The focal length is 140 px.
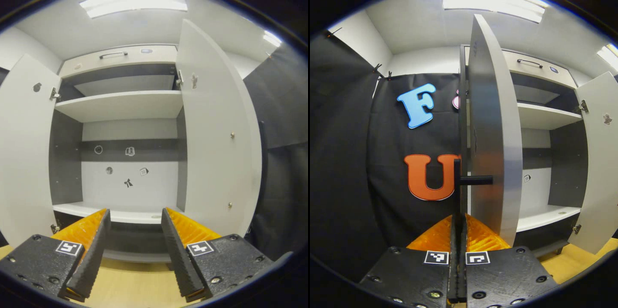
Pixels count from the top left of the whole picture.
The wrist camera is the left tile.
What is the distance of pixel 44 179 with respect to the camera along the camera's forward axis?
38.1 cm

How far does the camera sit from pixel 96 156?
68.4 centimetres

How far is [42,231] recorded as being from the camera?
0.306 meters

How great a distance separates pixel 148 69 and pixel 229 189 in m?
0.520

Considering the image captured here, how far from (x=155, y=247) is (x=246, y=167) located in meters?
0.601

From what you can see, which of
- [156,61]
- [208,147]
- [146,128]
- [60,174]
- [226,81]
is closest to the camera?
[226,81]

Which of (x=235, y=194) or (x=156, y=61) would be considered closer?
(x=235, y=194)

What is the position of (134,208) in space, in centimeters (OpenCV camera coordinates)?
(-8.9, 29.6, 60.3)

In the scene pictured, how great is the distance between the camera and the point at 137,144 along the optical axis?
685mm

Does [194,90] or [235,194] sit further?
[194,90]

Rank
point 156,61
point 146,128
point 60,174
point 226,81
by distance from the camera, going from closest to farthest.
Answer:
point 226,81 < point 156,61 < point 60,174 < point 146,128

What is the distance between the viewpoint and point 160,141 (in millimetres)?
680

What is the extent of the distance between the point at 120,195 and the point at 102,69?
0.683m

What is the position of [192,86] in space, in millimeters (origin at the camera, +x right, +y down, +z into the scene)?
(97, -181, 283)

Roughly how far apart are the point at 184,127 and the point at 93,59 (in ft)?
1.610

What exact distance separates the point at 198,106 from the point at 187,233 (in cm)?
26.4

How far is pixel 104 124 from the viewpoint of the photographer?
26.85 inches

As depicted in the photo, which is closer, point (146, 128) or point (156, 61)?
point (156, 61)

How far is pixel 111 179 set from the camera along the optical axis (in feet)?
2.241

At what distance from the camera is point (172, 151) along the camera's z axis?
0.678m

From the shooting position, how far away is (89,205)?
0.562 m

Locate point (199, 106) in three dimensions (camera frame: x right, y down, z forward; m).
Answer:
(0.098, -0.112, 0.261)

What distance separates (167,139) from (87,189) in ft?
1.742
